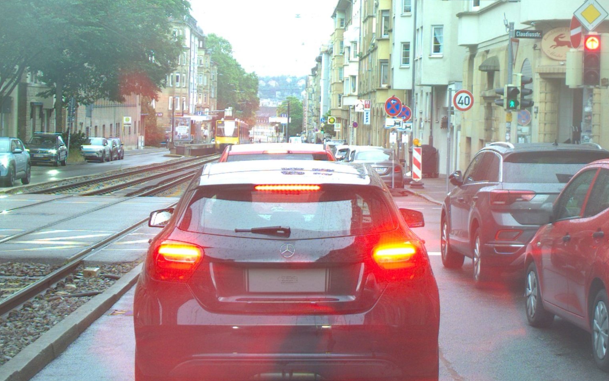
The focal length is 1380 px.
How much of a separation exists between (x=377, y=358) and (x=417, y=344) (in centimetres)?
23

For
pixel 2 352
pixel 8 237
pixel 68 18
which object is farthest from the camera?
pixel 68 18

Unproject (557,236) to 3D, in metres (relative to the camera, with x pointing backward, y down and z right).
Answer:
(-11.21, 0.37, 2.06)

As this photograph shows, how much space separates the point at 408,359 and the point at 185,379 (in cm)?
123

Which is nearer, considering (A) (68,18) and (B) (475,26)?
(B) (475,26)

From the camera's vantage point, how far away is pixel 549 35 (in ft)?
106

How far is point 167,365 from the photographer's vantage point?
754 centimetres

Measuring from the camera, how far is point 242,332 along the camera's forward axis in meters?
7.38

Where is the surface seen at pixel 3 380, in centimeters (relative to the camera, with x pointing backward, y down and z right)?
(-845, 115, -184)

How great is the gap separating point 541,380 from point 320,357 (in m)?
2.23

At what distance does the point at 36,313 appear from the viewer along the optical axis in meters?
12.4

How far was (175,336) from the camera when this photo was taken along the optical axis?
24.9ft

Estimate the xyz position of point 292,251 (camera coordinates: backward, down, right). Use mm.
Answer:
(-7593, 331, -63)

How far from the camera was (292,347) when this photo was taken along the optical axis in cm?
753

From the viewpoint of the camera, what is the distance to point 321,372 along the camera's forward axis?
7521 mm

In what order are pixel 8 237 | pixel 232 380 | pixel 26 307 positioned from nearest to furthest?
pixel 232 380 < pixel 26 307 < pixel 8 237

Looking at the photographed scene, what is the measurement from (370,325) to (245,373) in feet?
2.41

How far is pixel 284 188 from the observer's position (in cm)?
769

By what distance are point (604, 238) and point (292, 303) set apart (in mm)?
3115

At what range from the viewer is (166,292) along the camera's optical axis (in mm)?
7657

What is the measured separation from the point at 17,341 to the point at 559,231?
14.4 ft

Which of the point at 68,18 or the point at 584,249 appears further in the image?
the point at 68,18

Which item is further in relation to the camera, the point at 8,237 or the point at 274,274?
the point at 8,237
